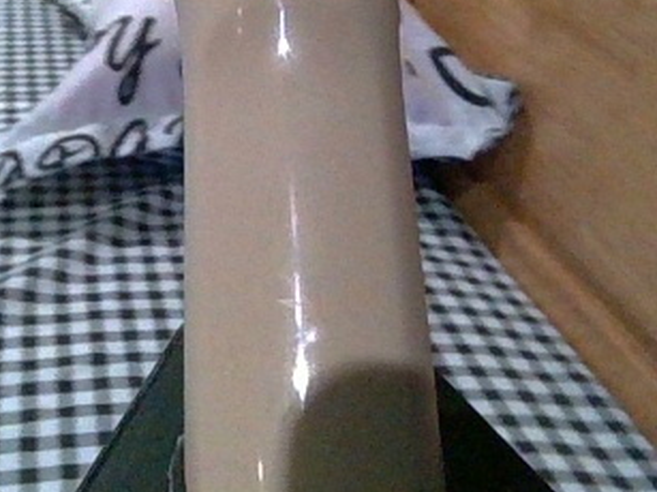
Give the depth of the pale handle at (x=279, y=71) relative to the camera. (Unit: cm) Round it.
8
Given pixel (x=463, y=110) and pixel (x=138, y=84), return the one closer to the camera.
pixel (x=138, y=84)
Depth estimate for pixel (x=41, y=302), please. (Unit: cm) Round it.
55
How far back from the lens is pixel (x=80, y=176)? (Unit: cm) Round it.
68
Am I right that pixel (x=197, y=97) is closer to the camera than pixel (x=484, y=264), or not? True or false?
true
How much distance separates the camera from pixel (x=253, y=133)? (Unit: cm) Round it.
8
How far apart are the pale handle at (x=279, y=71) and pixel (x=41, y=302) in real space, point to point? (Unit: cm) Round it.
50
